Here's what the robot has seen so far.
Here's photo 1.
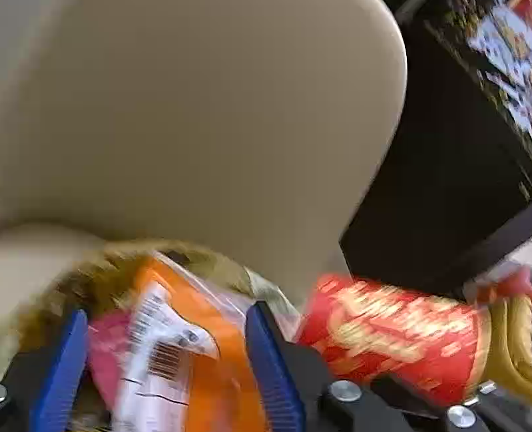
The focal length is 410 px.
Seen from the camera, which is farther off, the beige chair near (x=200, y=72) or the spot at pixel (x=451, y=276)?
The spot at pixel (x=451, y=276)
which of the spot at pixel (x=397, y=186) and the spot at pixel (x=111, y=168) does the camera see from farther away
The spot at pixel (x=397, y=186)
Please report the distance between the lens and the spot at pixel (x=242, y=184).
44.7 cm
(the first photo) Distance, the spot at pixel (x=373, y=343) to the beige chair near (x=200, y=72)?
29.7 cm
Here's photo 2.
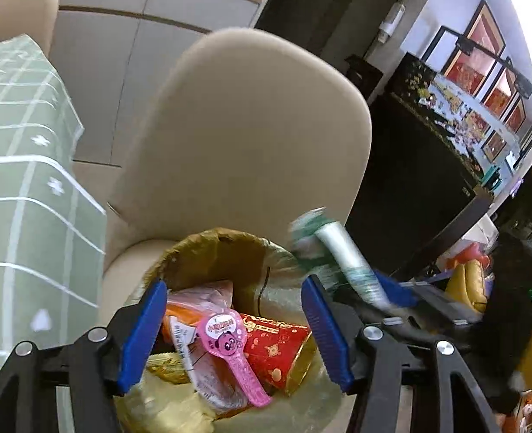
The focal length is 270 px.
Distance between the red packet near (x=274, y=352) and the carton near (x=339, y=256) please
10.4 cm
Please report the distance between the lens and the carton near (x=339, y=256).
17.3 cm
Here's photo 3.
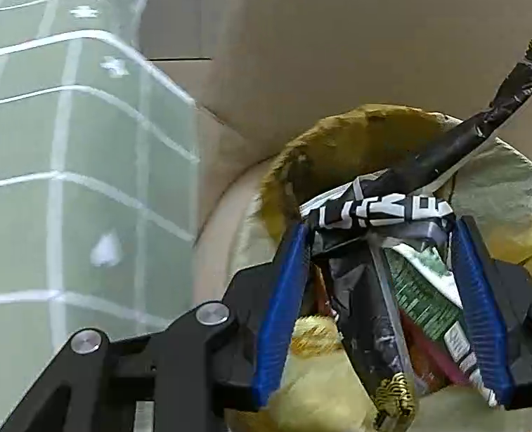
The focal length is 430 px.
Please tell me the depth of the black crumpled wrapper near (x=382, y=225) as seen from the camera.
12.1 cm
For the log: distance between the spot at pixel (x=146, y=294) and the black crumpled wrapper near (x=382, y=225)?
10.8 cm
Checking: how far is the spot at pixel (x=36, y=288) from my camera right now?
13.7 cm
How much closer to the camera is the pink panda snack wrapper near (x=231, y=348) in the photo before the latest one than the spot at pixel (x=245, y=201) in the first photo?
25.5 cm
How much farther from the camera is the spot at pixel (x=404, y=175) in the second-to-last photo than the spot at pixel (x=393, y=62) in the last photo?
104.8 cm
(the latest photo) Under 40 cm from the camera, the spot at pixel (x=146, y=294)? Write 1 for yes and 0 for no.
1
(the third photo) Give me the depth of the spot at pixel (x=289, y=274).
10.1 cm
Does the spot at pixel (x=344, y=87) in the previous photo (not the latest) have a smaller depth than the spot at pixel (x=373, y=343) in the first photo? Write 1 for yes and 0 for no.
0
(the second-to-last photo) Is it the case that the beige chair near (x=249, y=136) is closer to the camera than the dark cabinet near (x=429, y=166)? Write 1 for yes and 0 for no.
1
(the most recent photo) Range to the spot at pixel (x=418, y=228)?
11.3 cm
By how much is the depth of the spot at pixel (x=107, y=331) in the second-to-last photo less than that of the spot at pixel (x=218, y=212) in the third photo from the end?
39.7 cm
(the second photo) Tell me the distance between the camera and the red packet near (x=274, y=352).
20.8 cm
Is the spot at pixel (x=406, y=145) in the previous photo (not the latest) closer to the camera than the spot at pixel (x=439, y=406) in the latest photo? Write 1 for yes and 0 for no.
0
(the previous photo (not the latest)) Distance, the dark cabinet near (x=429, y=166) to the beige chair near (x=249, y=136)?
137.7 cm
